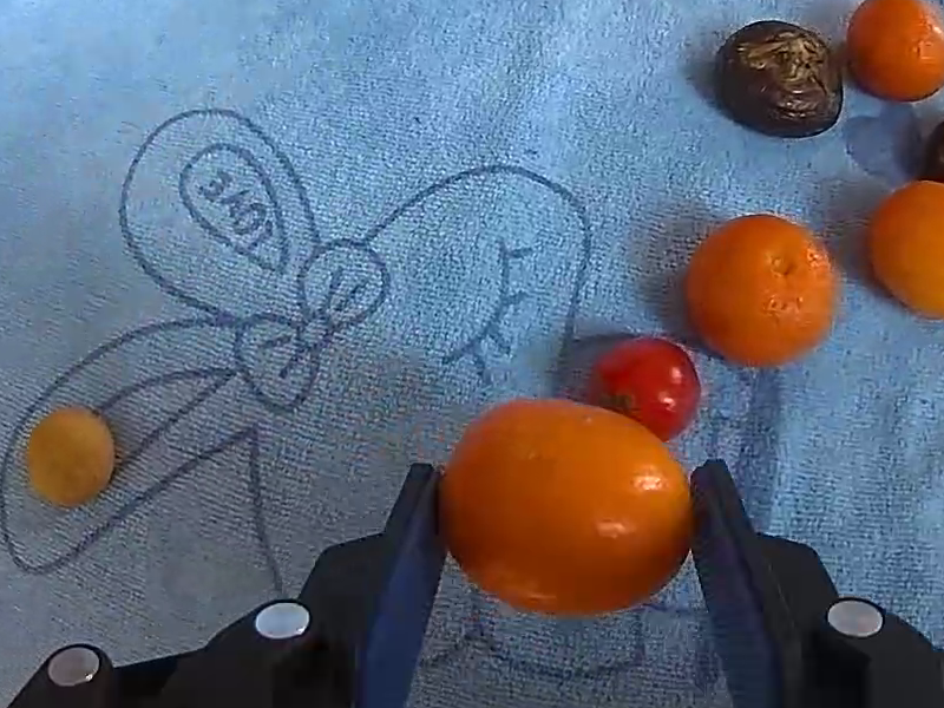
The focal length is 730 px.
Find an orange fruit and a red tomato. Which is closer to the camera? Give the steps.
Orange fruit: at (566, 506), depth ≈ 10.3 cm
Red tomato: at (647, 386), depth ≈ 17.3 cm
Compare the depths: 10.3 < 17.3
Closer: orange fruit
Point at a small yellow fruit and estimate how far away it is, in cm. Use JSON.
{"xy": [71, 453], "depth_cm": 15.3}
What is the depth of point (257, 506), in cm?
17.0
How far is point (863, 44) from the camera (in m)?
0.22
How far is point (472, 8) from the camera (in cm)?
23.0
